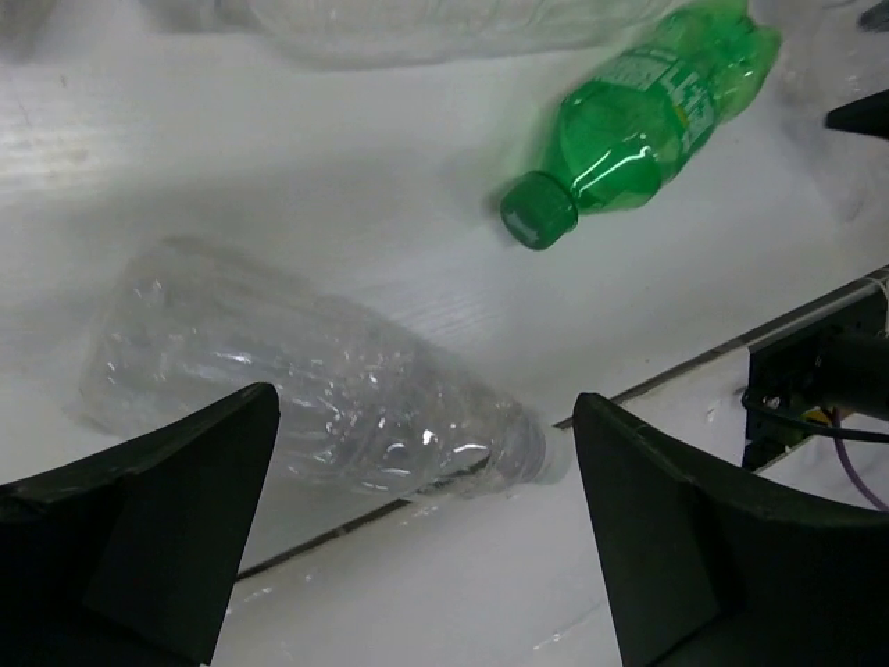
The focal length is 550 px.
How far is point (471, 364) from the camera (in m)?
0.276
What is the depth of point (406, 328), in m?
0.253
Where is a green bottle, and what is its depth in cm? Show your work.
Pixel: (653, 104)
Edges: (592, 78), (679, 169)
Apparent span = sqrt((679 - 592)^2 + (169 - 78)^2) = 126 px
True span ≈ 5.7 cm
Depth = focal length * true span / apparent span = 550 * 5.7 / 126 = 24.9 cm
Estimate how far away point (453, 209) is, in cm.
25.2
